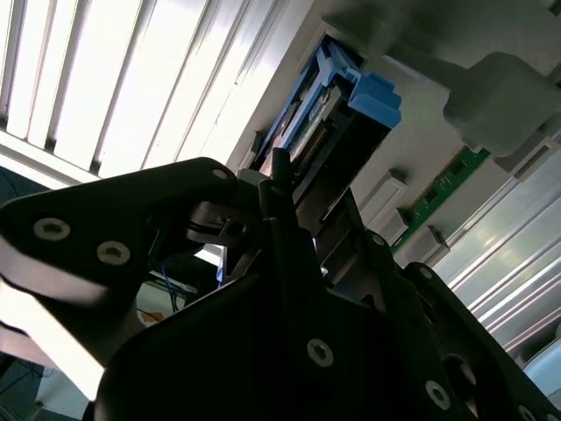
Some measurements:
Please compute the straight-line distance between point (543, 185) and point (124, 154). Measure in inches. ~14.0 in
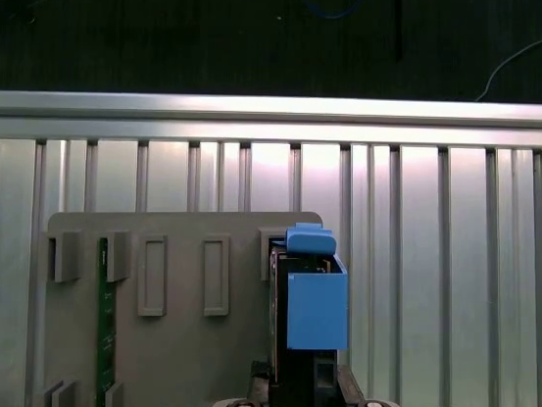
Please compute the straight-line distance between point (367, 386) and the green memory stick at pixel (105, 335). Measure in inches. ~7.8 in
